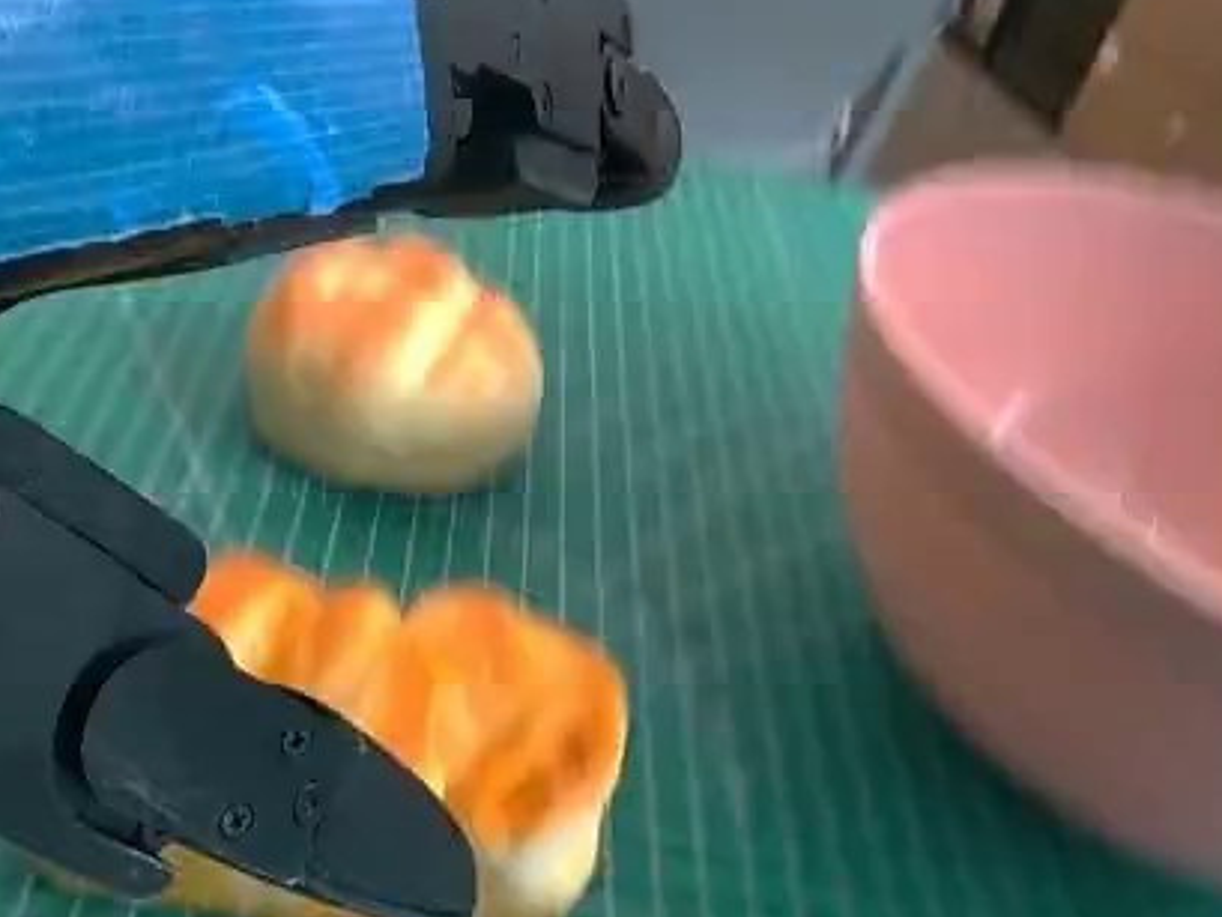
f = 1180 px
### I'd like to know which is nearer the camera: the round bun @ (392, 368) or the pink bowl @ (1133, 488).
The round bun

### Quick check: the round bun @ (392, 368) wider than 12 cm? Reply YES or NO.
NO

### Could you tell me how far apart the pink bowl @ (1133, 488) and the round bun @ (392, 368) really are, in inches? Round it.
About 9 in

